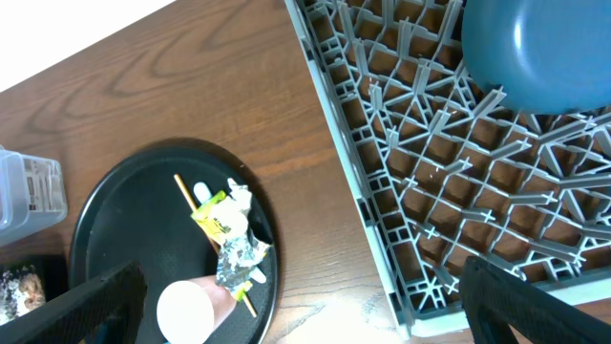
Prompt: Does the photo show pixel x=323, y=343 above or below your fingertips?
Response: Pixel x=323, y=343 appears below the fingertips in the photo.

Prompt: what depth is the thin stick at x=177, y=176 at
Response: Maybe 0.477 meters.

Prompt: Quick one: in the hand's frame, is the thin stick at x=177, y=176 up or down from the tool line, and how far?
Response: Move 0.135 meters down.

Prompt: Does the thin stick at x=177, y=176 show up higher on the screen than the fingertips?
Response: Yes.

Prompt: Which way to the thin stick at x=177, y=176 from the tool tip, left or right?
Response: I'd say left.

